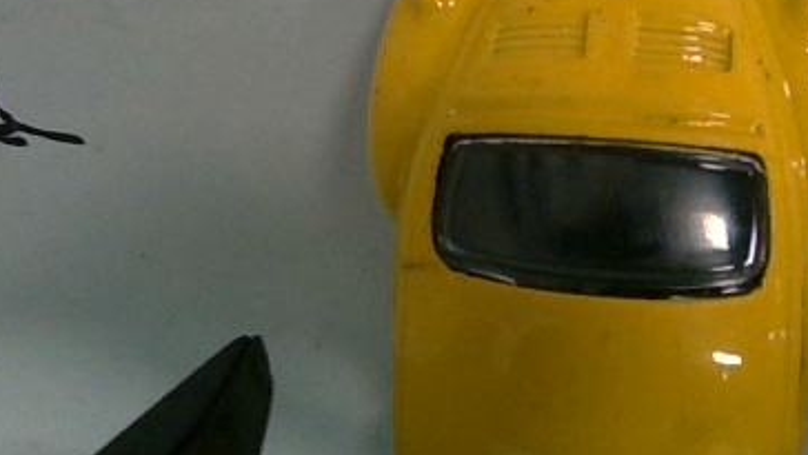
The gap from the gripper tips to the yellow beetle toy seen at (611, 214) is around thirty-six millimetres.
